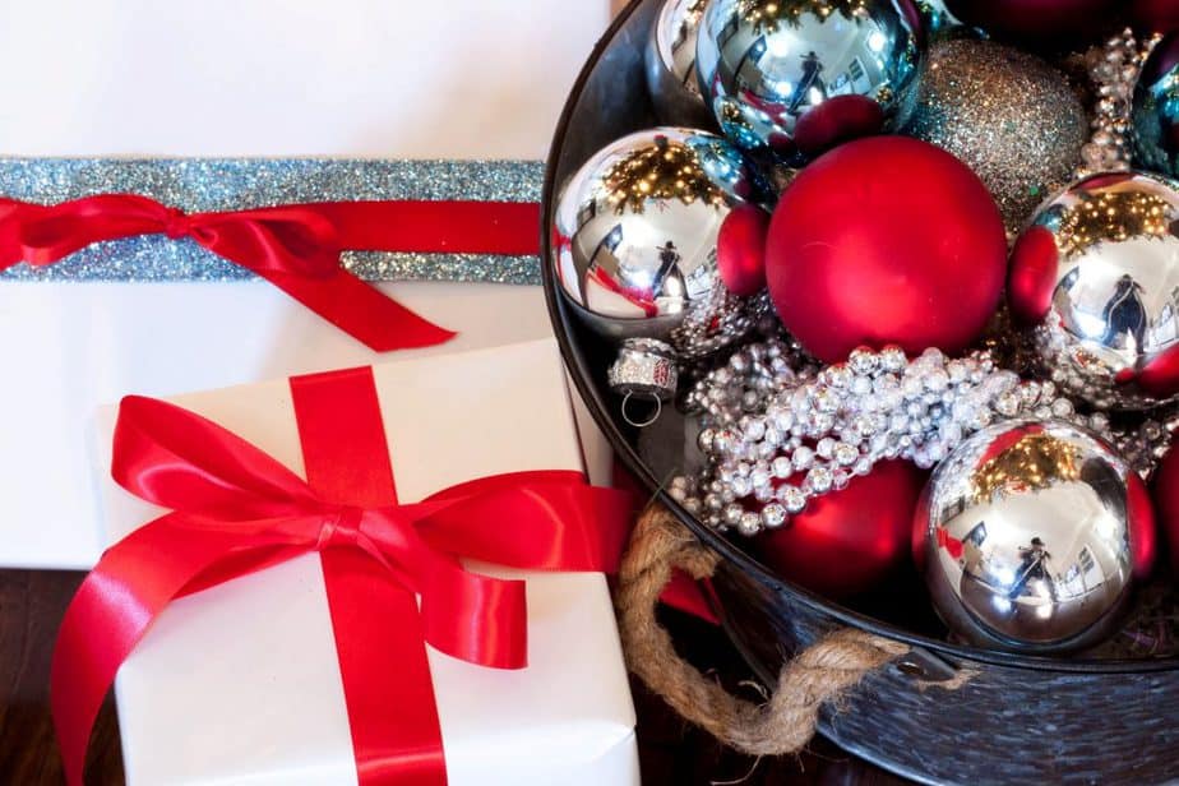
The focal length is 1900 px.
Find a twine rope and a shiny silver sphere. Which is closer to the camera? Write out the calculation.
Twine rope: at (703, 692), depth ≈ 57.8 cm
Shiny silver sphere: at (1030, 539), depth ≈ 51.9 cm
Comparison: 51.9 < 57.8
Answer: shiny silver sphere
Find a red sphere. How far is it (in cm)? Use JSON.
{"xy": [886, 249], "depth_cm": 54.3}
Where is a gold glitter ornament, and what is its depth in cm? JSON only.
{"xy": [1002, 121], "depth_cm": 60.0}
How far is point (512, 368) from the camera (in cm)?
61.2
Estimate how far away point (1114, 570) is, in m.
0.52
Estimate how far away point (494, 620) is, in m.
0.55
